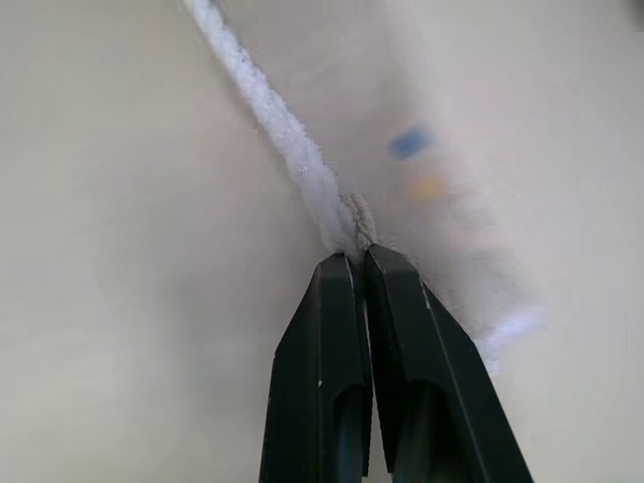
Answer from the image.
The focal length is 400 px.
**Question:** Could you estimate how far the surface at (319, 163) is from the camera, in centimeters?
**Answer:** 11 centimeters.

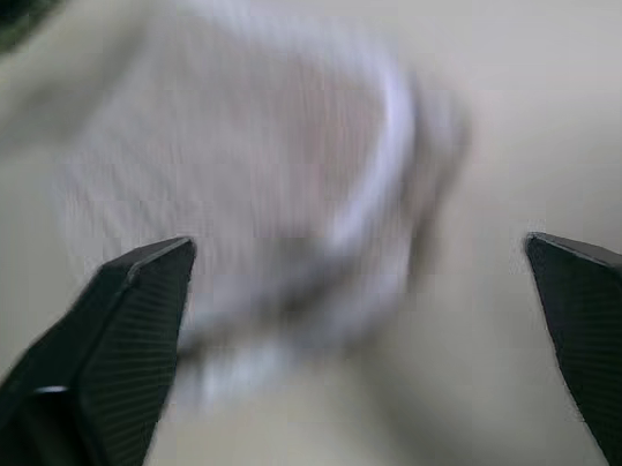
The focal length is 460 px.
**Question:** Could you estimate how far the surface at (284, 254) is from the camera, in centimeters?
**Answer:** 15 centimeters.

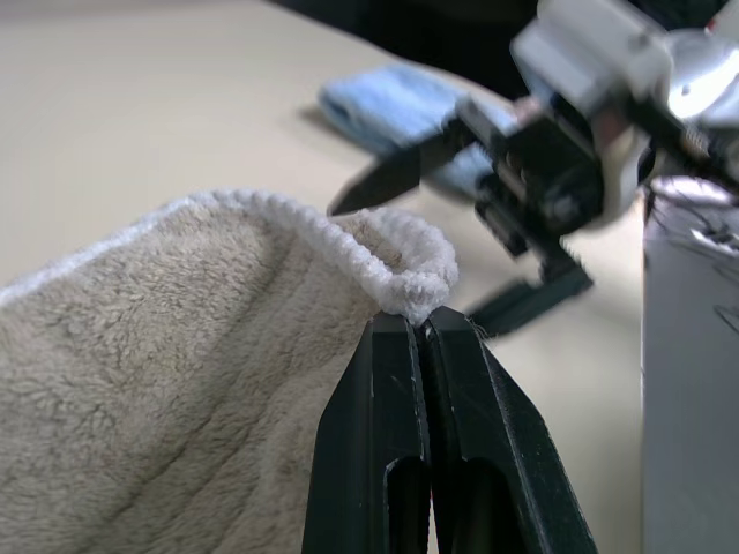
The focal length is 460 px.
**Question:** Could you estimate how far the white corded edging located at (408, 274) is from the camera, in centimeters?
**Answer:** 9 centimeters.

